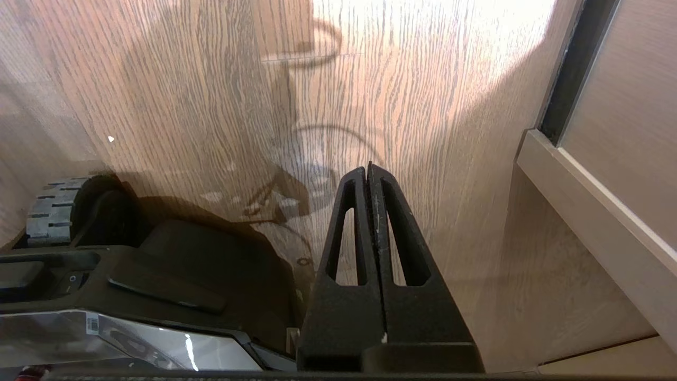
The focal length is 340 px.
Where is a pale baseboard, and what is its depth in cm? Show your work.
Location: (592, 211)
Endpoints: (589, 251), (634, 214)
Apparent span = sqrt((634 - 589)^2 + (251 - 214)^2) = 58 px
True span ≈ 6.2 cm
Distance from the camera = focal length * true span / apparent span = 340 * 6.2 / 58 = 36.3 cm
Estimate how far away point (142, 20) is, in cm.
37.1
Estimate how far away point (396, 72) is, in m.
0.427
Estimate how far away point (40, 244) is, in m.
0.388
